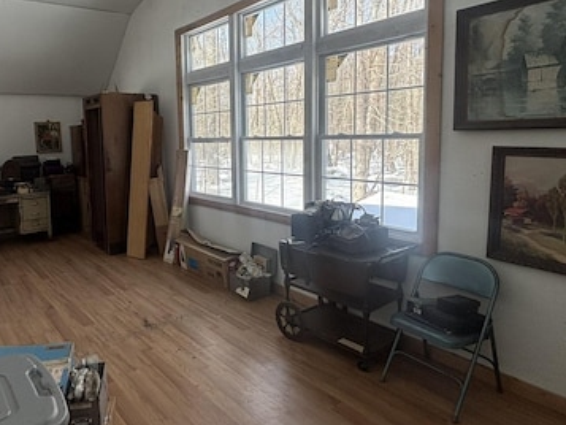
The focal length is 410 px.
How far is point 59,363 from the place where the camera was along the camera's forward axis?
1829 millimetres

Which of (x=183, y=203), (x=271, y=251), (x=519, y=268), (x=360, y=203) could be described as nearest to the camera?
(x=519, y=268)

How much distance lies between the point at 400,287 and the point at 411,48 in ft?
5.21

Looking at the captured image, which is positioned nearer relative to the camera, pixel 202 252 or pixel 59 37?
pixel 202 252

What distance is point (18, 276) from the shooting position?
4046 mm

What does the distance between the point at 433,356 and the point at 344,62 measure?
2121mm

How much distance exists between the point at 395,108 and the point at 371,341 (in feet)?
5.11

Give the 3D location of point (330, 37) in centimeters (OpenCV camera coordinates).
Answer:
(34, -138, 320)

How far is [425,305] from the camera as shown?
8.38 ft

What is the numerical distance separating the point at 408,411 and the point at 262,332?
3.64 feet

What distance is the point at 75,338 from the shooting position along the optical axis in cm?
286

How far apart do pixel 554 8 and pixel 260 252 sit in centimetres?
276

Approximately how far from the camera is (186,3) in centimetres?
437

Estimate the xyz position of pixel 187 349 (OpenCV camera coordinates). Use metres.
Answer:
(-0.69, 0.94, 2.85)

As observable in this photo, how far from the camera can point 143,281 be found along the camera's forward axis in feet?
13.3

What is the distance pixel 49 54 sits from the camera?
206 inches

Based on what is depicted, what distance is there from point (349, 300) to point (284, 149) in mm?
1510

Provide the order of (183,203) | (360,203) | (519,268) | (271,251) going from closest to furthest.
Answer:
(519,268)
(360,203)
(271,251)
(183,203)

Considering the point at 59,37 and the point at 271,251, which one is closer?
the point at 271,251

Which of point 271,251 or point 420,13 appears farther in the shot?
point 271,251

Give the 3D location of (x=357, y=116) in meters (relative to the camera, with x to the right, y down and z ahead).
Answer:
(0.52, -0.74, 3.21)

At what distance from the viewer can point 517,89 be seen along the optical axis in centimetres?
241

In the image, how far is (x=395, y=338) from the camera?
2.73 metres
